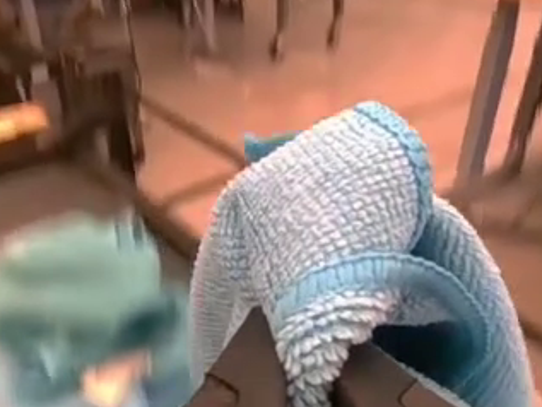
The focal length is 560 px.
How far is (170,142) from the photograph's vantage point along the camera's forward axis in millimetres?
2653

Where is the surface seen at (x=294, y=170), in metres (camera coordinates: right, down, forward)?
(0.004, -0.006, 0.105)

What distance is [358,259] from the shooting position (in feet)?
0.299

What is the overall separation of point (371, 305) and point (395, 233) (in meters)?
0.016

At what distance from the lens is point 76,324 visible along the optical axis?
0.289 meters

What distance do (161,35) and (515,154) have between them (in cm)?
275.5

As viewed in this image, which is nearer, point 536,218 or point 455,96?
point 536,218

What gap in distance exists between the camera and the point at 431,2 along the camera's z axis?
5113mm

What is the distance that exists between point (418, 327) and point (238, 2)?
14.978 ft

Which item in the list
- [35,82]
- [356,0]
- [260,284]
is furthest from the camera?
[356,0]

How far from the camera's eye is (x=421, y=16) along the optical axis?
472.0 cm

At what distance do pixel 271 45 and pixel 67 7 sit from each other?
1.332 meters

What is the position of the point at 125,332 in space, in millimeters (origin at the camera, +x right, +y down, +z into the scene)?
(-80, 71, 297)

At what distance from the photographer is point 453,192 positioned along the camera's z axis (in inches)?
93.43

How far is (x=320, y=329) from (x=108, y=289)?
0.247 m

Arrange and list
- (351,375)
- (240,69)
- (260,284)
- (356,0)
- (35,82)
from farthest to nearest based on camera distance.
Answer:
1. (356,0)
2. (240,69)
3. (35,82)
4. (260,284)
5. (351,375)

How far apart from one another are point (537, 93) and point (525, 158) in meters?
0.307

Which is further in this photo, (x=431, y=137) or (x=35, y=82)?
(x=431, y=137)

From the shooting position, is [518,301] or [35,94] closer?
[518,301]

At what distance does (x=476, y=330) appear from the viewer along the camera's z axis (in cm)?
10.1

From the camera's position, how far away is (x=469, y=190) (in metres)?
2.387

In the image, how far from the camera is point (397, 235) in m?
0.095

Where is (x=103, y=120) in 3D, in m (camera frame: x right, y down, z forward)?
(-0.223, -0.109, 0.729)
